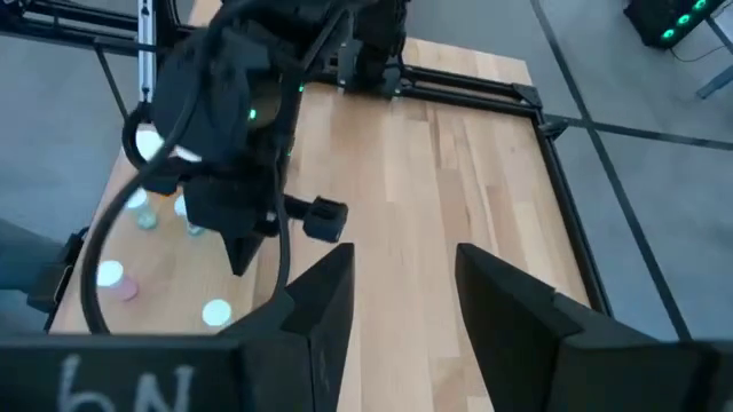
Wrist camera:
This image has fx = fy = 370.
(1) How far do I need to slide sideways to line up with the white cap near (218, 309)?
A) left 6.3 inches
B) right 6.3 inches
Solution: A
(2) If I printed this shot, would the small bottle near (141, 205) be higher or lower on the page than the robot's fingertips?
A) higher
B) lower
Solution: A
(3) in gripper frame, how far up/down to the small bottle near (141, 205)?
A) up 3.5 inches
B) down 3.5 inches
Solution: B
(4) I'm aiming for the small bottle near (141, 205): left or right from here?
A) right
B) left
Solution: B
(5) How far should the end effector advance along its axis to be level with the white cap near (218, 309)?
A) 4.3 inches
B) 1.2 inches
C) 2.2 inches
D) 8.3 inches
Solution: D
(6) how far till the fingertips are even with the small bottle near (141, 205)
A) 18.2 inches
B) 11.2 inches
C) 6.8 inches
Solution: B
